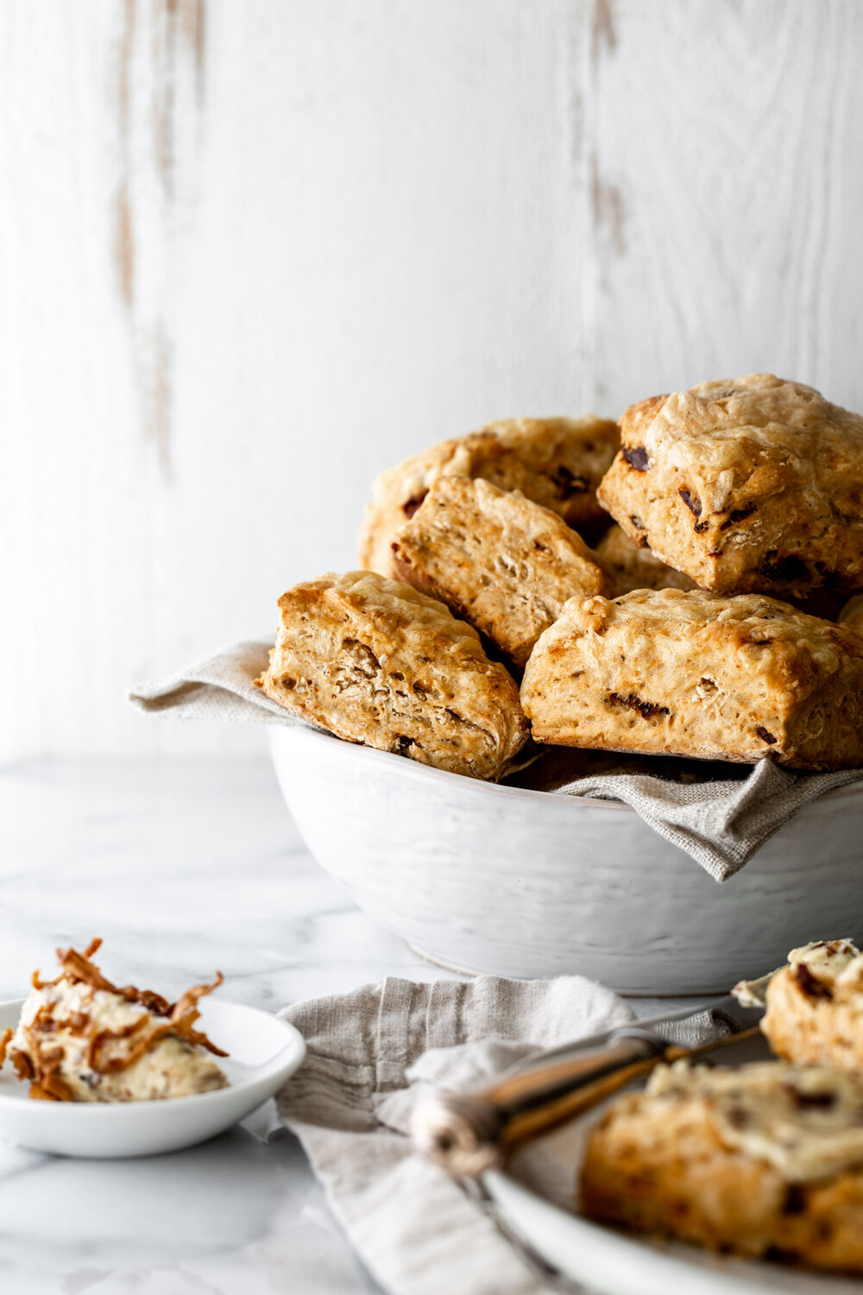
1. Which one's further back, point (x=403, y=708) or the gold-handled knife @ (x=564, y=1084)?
The more distant is point (x=403, y=708).
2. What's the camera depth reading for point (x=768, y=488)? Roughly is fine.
Roughly 69 cm from the viewpoint.
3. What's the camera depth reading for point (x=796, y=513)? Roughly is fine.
About 70 cm.
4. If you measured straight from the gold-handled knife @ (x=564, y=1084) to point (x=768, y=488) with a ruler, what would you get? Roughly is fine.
Approximately 27 cm.
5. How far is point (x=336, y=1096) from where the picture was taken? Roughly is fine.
Estimated at 59 cm.
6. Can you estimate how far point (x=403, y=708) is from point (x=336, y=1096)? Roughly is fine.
About 15 cm apart.
